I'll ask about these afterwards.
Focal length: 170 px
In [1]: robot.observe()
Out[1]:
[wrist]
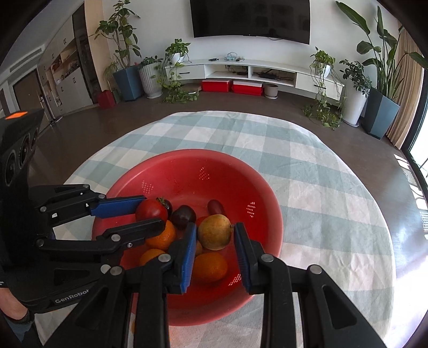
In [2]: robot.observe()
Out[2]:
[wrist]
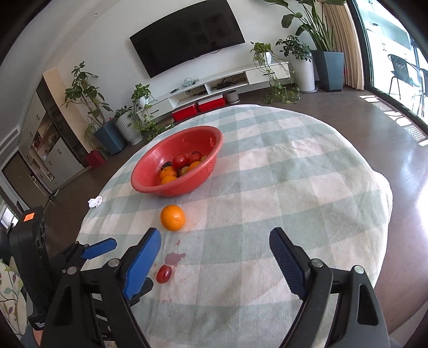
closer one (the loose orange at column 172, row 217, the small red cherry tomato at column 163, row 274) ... small red cherry tomato
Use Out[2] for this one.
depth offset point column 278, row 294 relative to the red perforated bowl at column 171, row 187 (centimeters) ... -12
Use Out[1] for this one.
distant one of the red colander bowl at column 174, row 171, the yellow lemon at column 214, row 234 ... red colander bowl
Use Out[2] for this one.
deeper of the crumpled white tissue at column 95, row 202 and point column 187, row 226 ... crumpled white tissue at column 95, row 202
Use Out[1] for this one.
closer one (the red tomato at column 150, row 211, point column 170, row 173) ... red tomato at column 150, row 211
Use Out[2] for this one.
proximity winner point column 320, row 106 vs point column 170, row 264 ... point column 170, row 264
